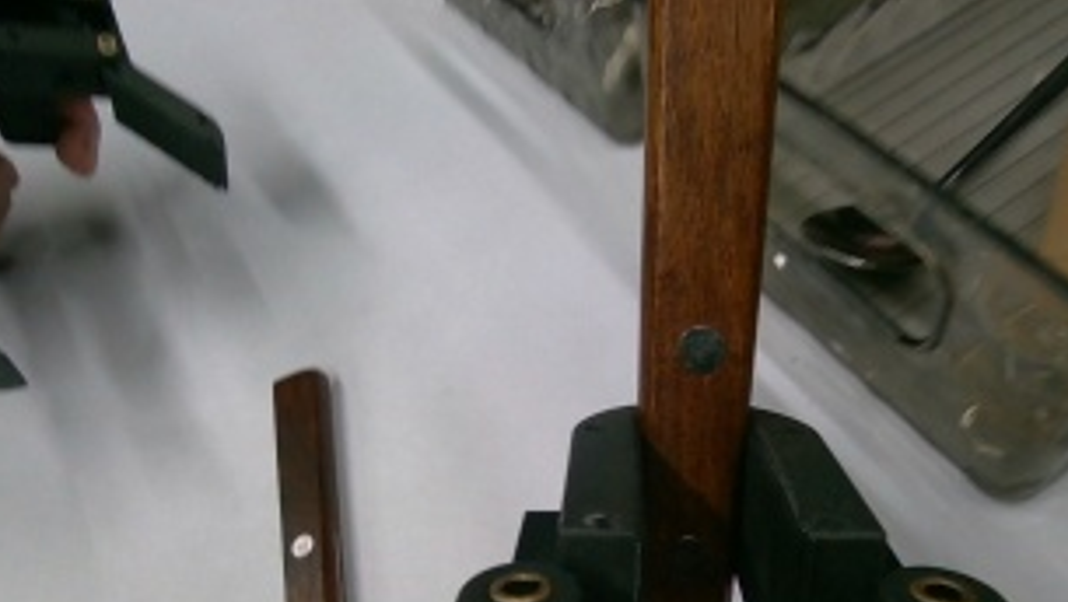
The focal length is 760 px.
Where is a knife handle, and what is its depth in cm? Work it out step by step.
Position in the image: (299, 393)
Opposite edges: (281, 542), (337, 539)
Size in pixels = sqrt((337 - 281)^2 + (542 - 539)^2) = 56 px
True size ≈ 1.6 cm
Depth = focal length * true size / size in pixels = 760 * 1.6 / 56 = 21.7 cm
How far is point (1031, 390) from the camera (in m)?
0.153
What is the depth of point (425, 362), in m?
0.243
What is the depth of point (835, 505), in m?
0.073
